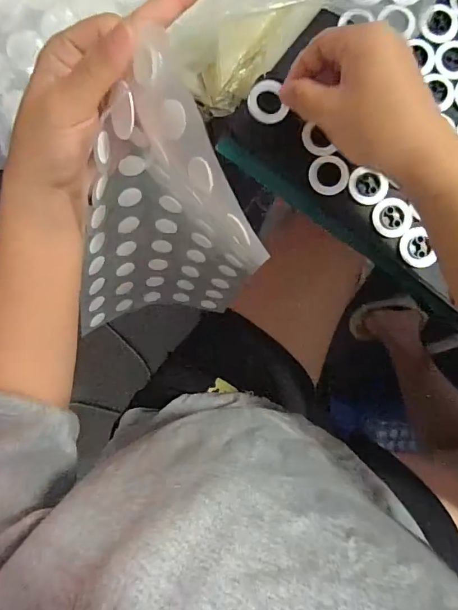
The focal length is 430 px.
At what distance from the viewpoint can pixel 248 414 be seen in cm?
38.7

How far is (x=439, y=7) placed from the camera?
312mm

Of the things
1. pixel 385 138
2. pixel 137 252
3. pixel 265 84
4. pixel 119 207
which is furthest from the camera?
pixel 137 252

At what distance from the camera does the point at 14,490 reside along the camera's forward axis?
0.786ft

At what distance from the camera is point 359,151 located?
0.234 m

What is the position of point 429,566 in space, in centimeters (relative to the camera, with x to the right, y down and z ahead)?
(11.4, 14.9, 24.5)

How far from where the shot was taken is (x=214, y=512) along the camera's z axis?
0.766 ft

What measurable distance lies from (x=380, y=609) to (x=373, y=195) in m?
0.253

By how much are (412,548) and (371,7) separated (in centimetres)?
36.2

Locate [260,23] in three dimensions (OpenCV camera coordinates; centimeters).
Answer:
(2.3, -20.4, 31.1)

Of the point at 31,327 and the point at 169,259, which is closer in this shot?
the point at 31,327

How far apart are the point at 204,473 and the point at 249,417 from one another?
13.0cm

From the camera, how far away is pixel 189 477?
25.1 cm

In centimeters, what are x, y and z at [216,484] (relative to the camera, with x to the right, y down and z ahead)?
(-0.7, 10.4, 24.8)

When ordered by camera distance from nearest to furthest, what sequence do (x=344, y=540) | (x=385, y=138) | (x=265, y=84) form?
(x=385, y=138)
(x=344, y=540)
(x=265, y=84)

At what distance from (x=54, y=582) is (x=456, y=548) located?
570 mm

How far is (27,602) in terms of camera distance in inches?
6.85

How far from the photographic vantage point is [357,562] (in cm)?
24.2

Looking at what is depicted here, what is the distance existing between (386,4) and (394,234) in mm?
165

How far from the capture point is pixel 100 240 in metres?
0.321

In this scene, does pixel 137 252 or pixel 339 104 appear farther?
pixel 137 252

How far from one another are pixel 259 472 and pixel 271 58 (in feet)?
0.948
